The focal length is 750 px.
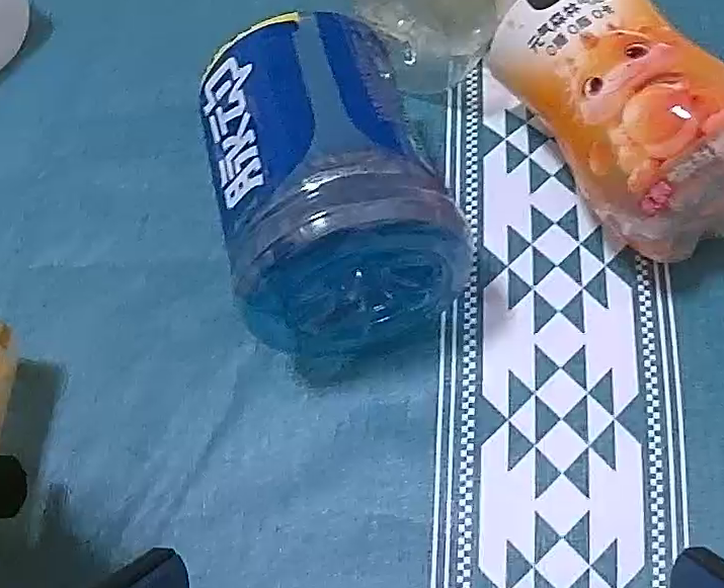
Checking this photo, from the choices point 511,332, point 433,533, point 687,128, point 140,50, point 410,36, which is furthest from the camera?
point 140,50

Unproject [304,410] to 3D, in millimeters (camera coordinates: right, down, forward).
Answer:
(-17, 34, 221)

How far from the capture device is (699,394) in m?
0.198

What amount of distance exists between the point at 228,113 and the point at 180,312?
0.232 ft

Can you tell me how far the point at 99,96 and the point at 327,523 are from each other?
209mm

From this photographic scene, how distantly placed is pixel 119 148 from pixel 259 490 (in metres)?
0.153

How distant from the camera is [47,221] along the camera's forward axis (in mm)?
279

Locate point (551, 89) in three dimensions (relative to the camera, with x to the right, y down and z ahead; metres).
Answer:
(0.054, -0.060, 0.209)

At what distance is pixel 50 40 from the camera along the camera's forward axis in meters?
0.335

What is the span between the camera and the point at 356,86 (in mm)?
200

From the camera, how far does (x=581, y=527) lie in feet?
0.619

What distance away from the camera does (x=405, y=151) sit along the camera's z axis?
0.189 meters

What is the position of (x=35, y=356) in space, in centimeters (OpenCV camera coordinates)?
(-11.6, 2.0, 25.1)

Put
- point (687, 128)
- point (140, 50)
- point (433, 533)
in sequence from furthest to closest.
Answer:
1. point (140, 50)
2. point (433, 533)
3. point (687, 128)

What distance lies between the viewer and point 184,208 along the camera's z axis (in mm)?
266

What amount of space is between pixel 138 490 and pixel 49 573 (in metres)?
0.041

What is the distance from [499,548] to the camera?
191 millimetres

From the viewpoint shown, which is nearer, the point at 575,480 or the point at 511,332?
the point at 575,480

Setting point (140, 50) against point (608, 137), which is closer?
point (608, 137)

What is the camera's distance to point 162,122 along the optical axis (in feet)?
0.946

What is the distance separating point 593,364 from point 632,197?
51 millimetres

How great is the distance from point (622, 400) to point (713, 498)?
0.125 feet

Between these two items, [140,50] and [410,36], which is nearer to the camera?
[410,36]
